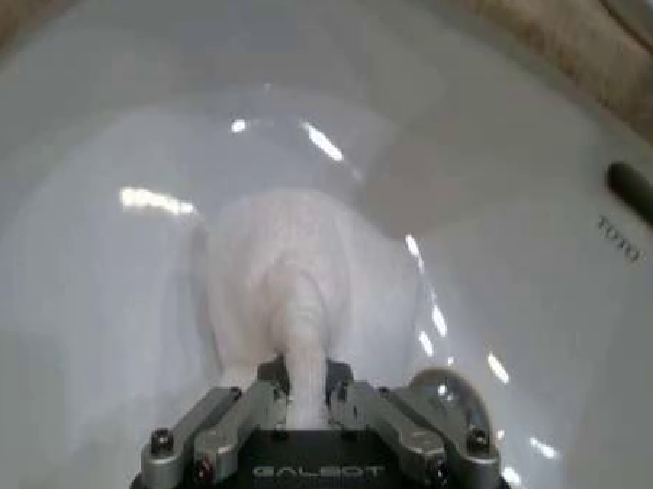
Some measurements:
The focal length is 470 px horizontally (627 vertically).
the spot at pixel column 521, row 18 camera depth: 0.28 meters
the spot at pixel column 456, row 96 depth value: 0.32 meters
the spot at pixel column 260, row 124 to the spot at pixel column 388, row 35 straight line: 0.09 meters
depth reading for the spot at pixel column 388, row 35: 0.31 meters
farther from camera (the spot at pixel column 214, row 68 vs the spot at pixel column 438, row 245): the spot at pixel column 438, row 245
